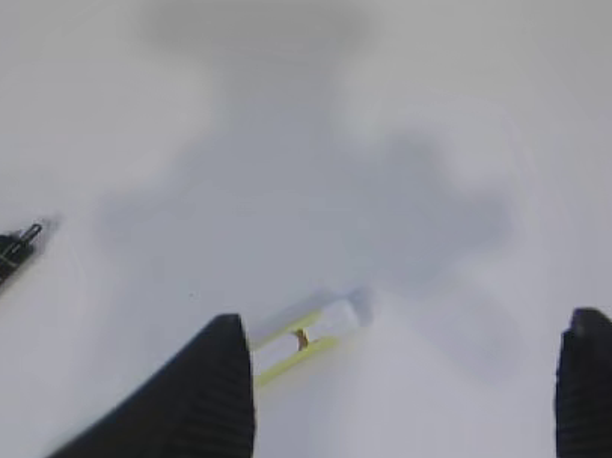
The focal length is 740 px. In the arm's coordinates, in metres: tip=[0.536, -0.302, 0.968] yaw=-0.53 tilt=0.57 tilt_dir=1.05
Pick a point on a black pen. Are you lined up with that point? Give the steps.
Black pen: pixel (5, 252)
Spot straight below the gripper: (394, 304)
Offset right in the image ≈ -0.153 m
Offset up in the image ≈ 0.023 m
Image right, in the arm's axes = (cos(yaw), sin(yaw)) = (cos(-0.53), sin(-0.53)) = (0.863, -0.506)
Image up, in the arm's axes = (-sin(yaw), cos(yaw)) = (0.506, 0.863)
Move = offset right · image right + offset up · image up = -0.153 · (0.863, -0.506) + 0.023 · (0.506, 0.863) = (-0.120, 0.097) m
New position = tip + move = (0.536, -0.302) + (-0.120, 0.097) = (0.416, -0.205) m
Length of the move = √((-0.120)² + 0.097²) = 0.154 m
Lined up (within 0.02 m)? 0.154 ≥ 0.02, so no
